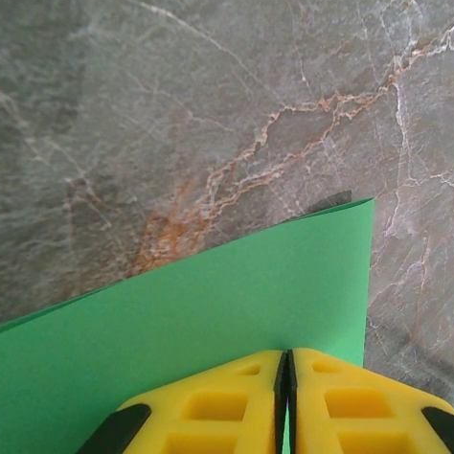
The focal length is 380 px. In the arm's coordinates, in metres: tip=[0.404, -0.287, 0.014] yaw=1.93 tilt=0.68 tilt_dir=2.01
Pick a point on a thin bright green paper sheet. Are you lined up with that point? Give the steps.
Thin bright green paper sheet: at (284, 286)
Spot straight below the gripper: (283, 364)
Error right in the picture ≈ -0.001 m
Error up in the picture ≈ 0.024 m
Picture right, in the arm's axes = (cos(yaw), sin(yaw)) = (cos(1.93), sin(1.93)) = (-0.352, 0.936)
Picture up, in the arm's axes = (-sin(yaw), cos(yaw)) = (-0.936, -0.352)
Move = error right × picture right + error up × picture up = -0.001 × (-0.352, 0.936) + 0.024 × (-0.936, -0.352) = (-0.022, -0.009) m
Goal = tip + move = (0.404, -0.287) + (-0.022, -0.009) = (0.382, -0.296) m
Length of the move = √((-0.022)² + (-0.009)²) = 0.024 m
Lined up (within 0.02 m)? 0.024 ≥ 0.02, so no
